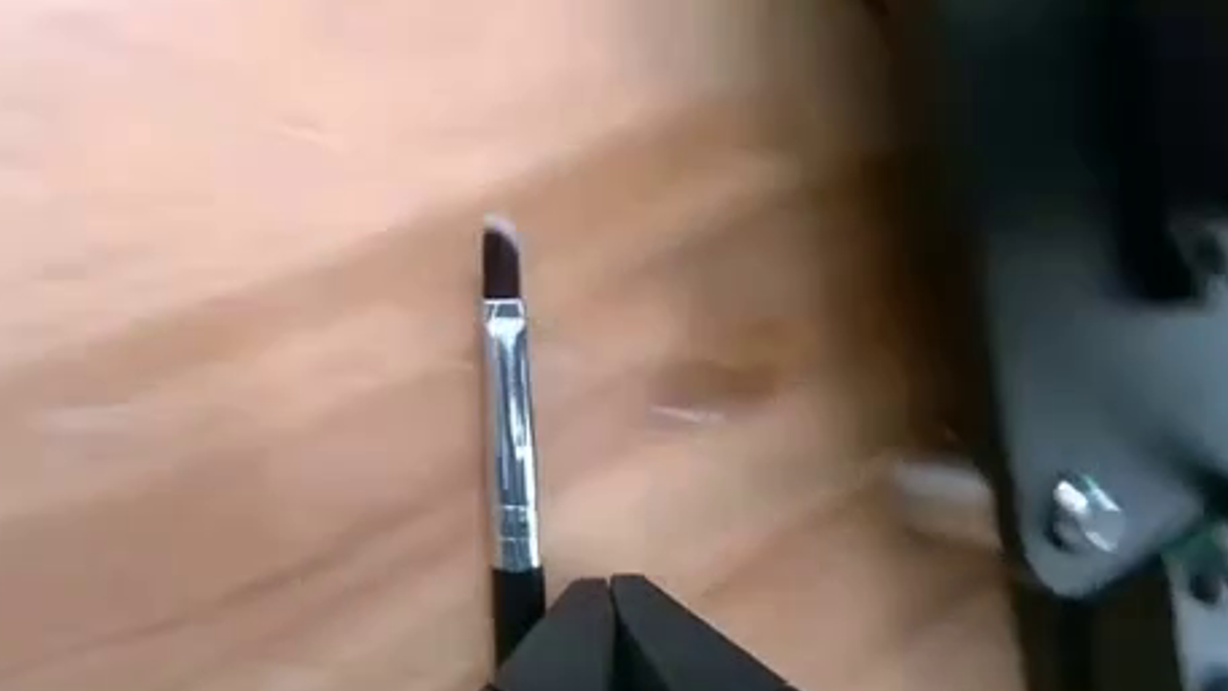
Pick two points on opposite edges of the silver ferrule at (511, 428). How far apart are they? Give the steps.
Physical span ≈ 3.1 cm
Edges: (506, 299), (517, 567)
Span in pixels = √((517 − 506)² + (567 − 299)²) = 268 px
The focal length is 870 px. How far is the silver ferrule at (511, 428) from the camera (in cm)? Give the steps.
Depth = focal length × physical span / span in pixels = 870 × 3.1 / 268 = 10.1 cm
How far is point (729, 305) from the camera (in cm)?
11.2
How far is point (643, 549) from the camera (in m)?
0.11
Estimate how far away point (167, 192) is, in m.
0.08
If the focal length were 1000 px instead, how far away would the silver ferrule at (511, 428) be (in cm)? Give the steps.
Depth = focal length × physical span / span in pixels = 1000 × 3.1 / 268 = 11.6 cm
